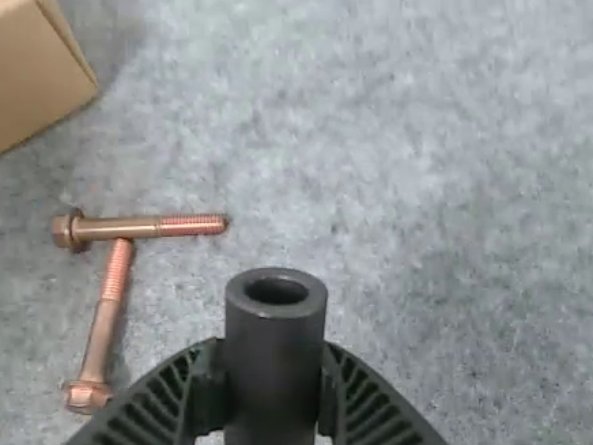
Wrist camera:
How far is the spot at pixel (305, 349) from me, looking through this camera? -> 11.3 centimeters.
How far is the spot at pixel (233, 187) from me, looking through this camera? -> 28.4 centimeters.
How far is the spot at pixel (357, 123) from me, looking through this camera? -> 28.9 centimeters.
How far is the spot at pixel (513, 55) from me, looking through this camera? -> 29.3 centimeters.
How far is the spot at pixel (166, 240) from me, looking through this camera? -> 27.7 centimeters.
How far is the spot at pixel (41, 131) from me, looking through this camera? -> 31.7 centimeters.
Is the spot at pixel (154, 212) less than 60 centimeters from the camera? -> Yes.
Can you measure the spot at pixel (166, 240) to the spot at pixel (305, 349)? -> 17.5 centimeters.
